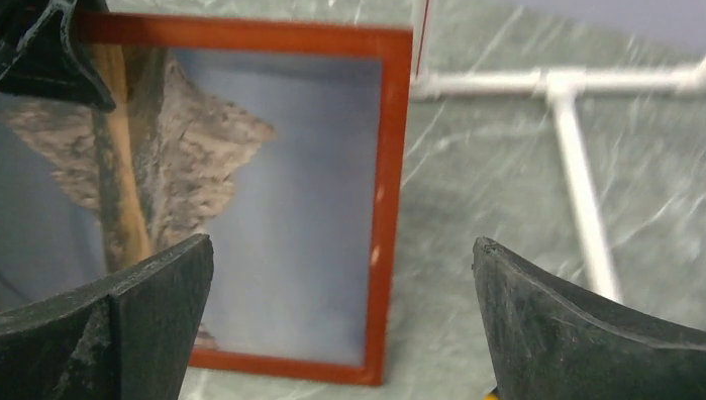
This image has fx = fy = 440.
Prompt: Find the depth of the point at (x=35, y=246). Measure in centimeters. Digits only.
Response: 41.4

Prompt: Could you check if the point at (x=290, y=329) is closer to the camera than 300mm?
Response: no

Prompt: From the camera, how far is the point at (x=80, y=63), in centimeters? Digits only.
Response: 29.5

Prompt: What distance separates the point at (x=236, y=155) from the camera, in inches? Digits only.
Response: 14.1

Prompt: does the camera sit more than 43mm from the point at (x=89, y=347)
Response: yes

